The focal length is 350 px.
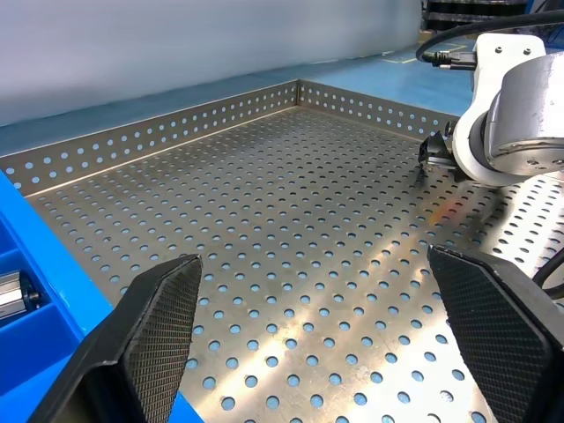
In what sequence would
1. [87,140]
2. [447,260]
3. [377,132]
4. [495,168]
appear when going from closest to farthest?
[447,260] → [495,168] → [87,140] → [377,132]

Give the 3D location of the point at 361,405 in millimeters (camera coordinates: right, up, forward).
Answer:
(38, -96, 173)

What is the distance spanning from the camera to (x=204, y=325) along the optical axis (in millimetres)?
211

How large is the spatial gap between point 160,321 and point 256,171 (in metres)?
0.31

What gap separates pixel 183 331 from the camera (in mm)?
89

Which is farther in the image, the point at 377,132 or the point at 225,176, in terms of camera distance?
the point at 377,132

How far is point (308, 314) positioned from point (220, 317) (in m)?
0.06

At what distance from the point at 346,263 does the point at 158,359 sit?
0.20m

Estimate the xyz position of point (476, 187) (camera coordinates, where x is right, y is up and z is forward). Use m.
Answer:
(0.200, 0.028, 0.364)

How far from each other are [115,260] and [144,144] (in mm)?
188

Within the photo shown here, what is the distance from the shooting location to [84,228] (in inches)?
11.34

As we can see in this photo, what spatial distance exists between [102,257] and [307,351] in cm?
16.7

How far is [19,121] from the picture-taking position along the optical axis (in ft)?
1.56

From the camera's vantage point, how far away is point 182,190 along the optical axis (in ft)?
1.12

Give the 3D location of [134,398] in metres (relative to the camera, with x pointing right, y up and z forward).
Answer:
(-0.027, -0.034, 0.063)

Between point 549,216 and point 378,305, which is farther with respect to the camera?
point 549,216

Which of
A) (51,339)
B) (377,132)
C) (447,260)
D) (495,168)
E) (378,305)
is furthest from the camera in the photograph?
(377,132)

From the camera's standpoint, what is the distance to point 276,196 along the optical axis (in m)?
0.34

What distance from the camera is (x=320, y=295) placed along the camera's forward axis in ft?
0.76

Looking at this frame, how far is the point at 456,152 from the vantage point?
1.002 feet

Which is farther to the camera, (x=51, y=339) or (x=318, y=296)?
(x=318, y=296)

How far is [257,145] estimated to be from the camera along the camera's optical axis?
0.43 metres

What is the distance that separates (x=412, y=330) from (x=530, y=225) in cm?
17.9
